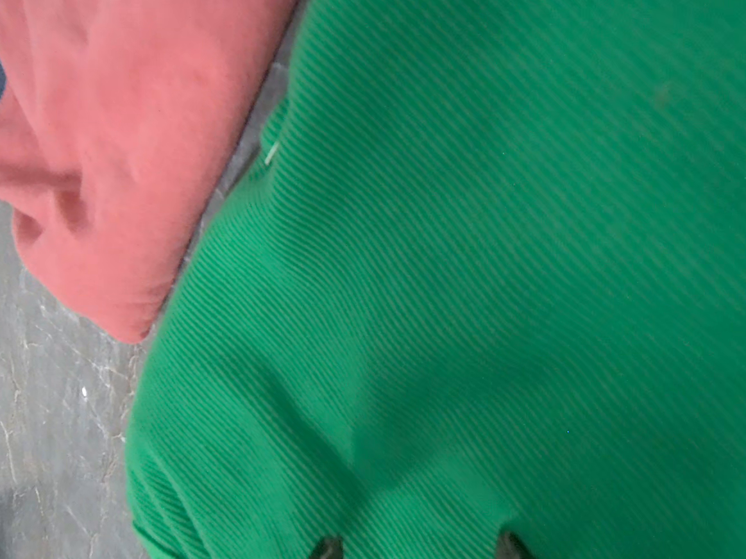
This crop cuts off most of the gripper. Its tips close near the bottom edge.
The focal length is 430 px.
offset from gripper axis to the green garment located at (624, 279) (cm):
right 3.3, up 5.9
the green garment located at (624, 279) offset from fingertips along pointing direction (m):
0.006
